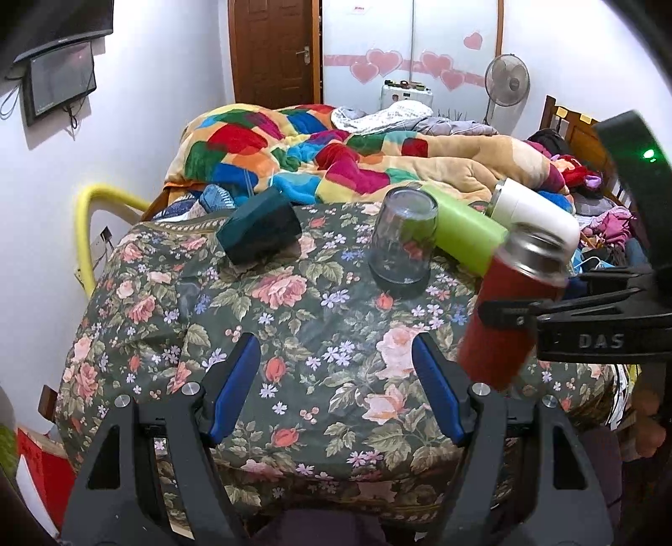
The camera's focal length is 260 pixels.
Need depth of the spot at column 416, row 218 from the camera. approximately 22.2 centimetres
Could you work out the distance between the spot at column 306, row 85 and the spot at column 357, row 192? approximately 236.3 centimetres
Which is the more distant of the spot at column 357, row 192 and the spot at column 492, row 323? the spot at column 357, row 192
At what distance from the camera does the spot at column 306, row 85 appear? approximately 212.7 centimetres
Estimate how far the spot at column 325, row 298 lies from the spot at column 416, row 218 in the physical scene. approximately 12.0 centimetres
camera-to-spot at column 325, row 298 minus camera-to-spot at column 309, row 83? approximately -184.9 centimetres
